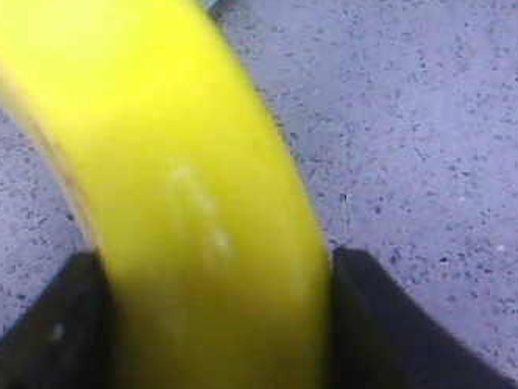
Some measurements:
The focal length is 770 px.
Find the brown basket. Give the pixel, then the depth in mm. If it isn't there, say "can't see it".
can't see it
